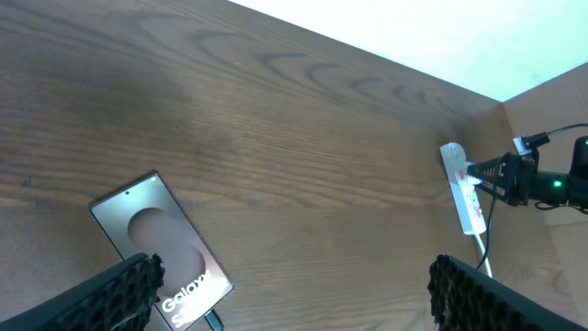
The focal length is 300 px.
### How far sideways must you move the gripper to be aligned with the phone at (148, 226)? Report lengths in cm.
Left: 16.1 cm

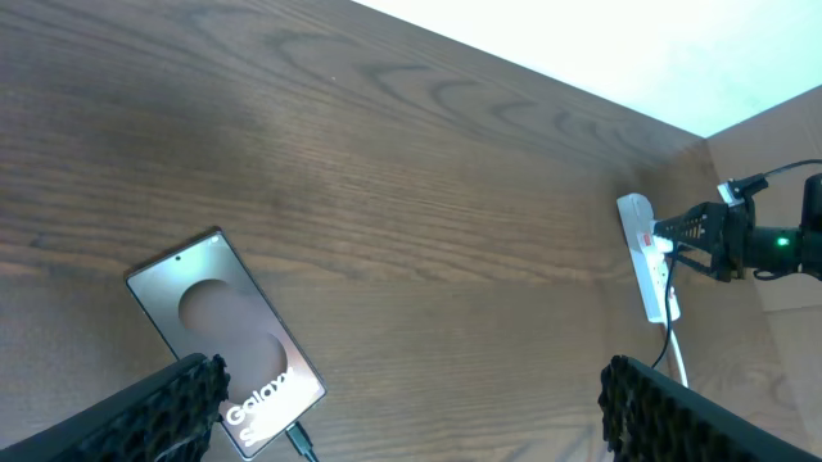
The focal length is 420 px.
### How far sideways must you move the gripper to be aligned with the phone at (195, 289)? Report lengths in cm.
Left: 16.9 cm

